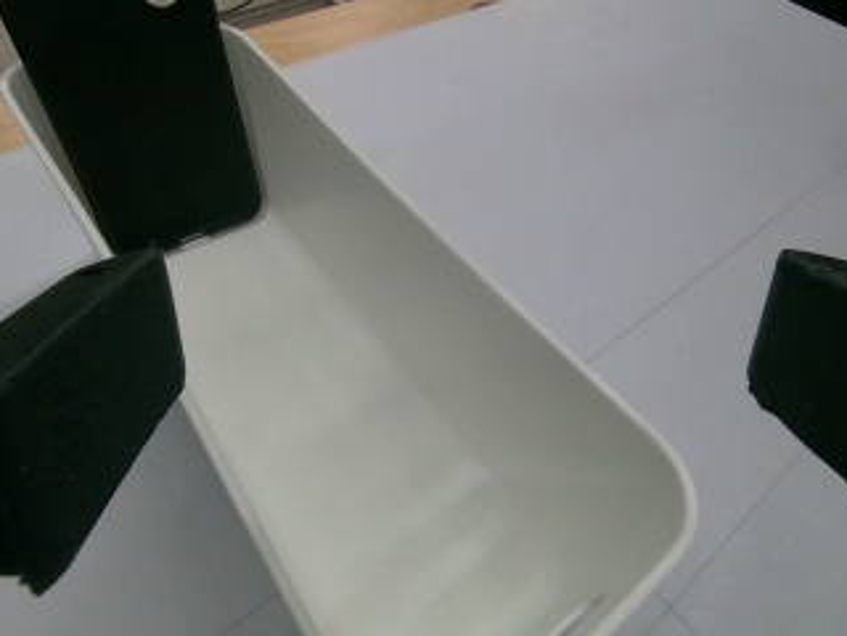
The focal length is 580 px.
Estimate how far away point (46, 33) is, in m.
0.22
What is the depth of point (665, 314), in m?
0.30
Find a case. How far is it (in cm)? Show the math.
Pixel: (146, 120)
Edges: (56, 132), (235, 86)
Apparent span = sqrt((235 - 56)^2 + (132 - 86)^2) = 185 px
True span ≈ 7.7 cm
Distance from the camera = focal length * true span / apparent span = 580 * 7.7 / 185 = 24.1 cm
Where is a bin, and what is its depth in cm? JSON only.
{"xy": [663, 465], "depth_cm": 14.8}
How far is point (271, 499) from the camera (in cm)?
22.2
